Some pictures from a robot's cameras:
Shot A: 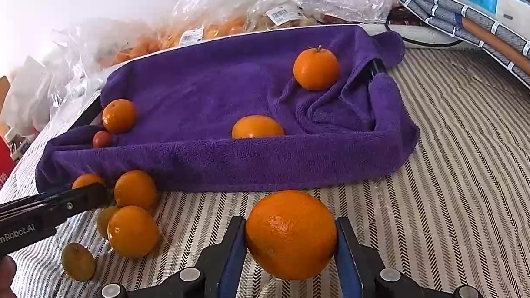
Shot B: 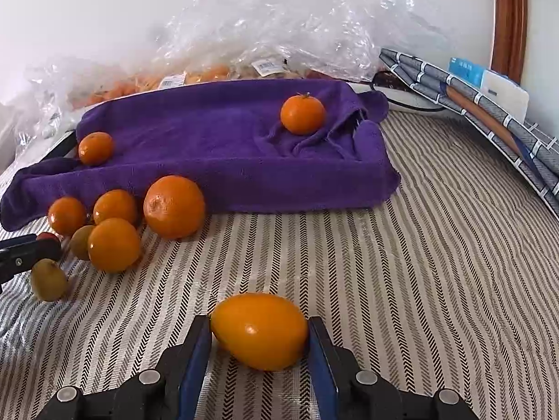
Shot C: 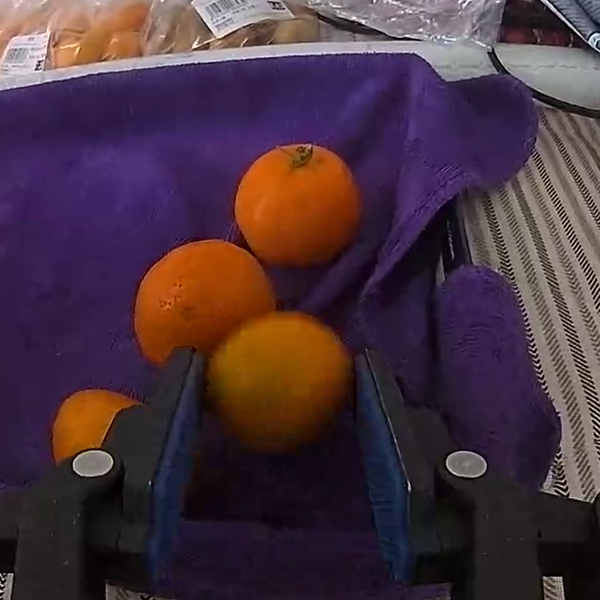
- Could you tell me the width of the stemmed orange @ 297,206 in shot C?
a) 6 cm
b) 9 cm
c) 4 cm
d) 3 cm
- c
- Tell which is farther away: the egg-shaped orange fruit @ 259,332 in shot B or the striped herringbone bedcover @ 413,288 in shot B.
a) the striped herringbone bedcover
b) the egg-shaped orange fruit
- a
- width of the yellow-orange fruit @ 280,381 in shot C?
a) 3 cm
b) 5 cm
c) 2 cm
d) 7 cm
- a
